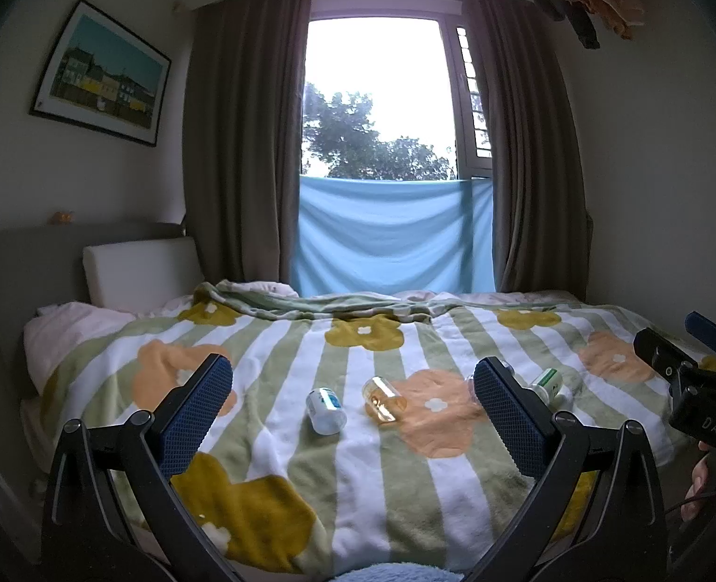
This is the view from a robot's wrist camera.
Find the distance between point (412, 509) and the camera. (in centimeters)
30.1cm
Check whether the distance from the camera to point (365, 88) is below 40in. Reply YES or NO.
NO
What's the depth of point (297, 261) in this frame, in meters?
1.412m
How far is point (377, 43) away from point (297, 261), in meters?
1.358m
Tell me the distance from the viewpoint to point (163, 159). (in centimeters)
103.8cm
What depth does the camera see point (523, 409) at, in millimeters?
76mm
